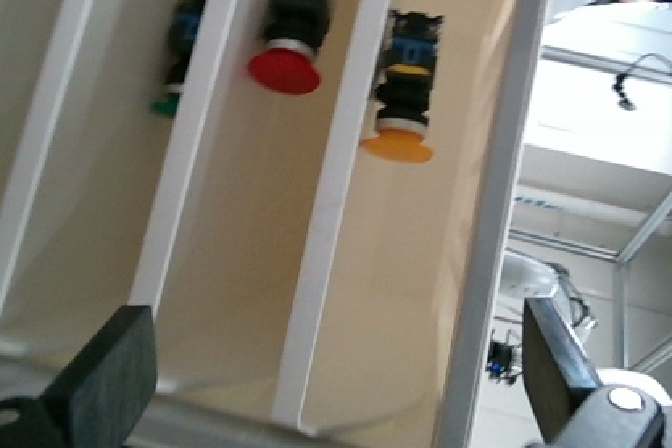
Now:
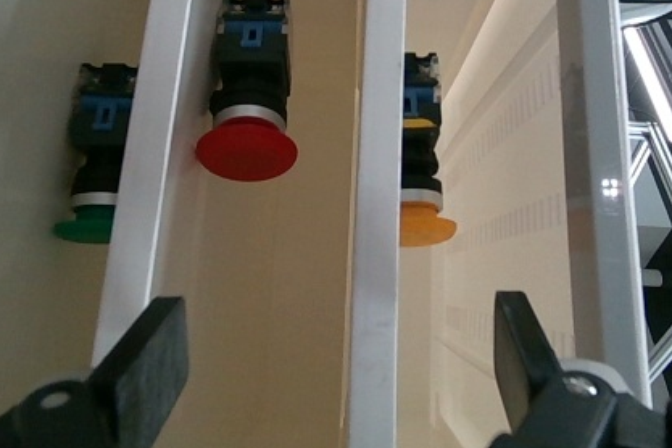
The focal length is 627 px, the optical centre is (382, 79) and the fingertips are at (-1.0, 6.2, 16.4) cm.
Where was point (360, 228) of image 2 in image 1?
[330, 140]
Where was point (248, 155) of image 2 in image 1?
[284, 76]
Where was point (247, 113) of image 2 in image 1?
[287, 45]
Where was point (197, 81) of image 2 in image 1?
[256, 15]
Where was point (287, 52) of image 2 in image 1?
[326, 1]
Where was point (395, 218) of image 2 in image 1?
[355, 138]
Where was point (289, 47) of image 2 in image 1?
out of view
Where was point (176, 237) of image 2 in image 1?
[225, 127]
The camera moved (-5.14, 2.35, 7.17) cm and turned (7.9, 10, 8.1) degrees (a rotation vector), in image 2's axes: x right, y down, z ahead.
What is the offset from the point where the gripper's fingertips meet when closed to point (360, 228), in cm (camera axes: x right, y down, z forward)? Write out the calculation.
In image 1: (330, 140)
Lens distortion: small
With the camera's turn undone = (330, 140) rotated by (-7.9, -10, -8.1) degrees = (231, 247)
Parallax in x = 231 − 360 = -129 px
Pixels from centre = 231 − 382 = -151 px
Depth = (focal length × move right − pixels from centre × move ahead) ÷ parallax = (627 × (-5.14) − (-151) × 7.17) ÷ (-129) = (-3222.78 − (-1082.67)) ÷ (-129) = -2140.11 ÷ (-129) = 16.6 cm
Right of the camera = (x − centre x) × depth ÷ focal length = (360 − 382) × 16.6 ÷ 627 = -0.6 cm
Down from the camera = (y − centre y) × depth ÷ focal length = (228 − 79) × 16.6 ÷ 627 = 3.9 cm
Offset = (right, down, depth) − fingertips = (-0.6, 3.9, 16.6) − (-1.0, 6.2, 16.4) = (0.4, -2.3, 0.2) cm
Between the fingers? no
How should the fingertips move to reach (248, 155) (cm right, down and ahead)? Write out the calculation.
In image 1: (284, 76)
Lens distortion: small
With the camera's turn undone = (284, 76) rotated by (-7.9, -10, -8.1) degrees = (173, 187)
Parallax in x = 173 − 248 = -75 px
Pixels from centre = 173 − 382 = -209 px
Depth = (focal length × move right − pixels from centre × move ahead) ÷ parallax = (627 × (-5.14) − (-209) × 7.17) ÷ (-75) = (-3222.78 − (-1498.53)) ÷ (-75) = -1724.25 ÷ (-75) = 23.0 cm
Right of the camera = (x − centre x) × depth ÷ focal length = (248 − 382) × 23.0 ÷ 627 = -4.9 cm
Down from the camera = (y − centre y) × depth ÷ focal length = (155 − 79) × 23.0 ÷ 627 = 2.8 cm
Offset = (right, down, depth) − fingertips = (-4.9, 2.8, 23.0) − (-1.0, 6.2, 16.4) = (-3.9, -3.4, 6.6) cm
Between the fingers? no
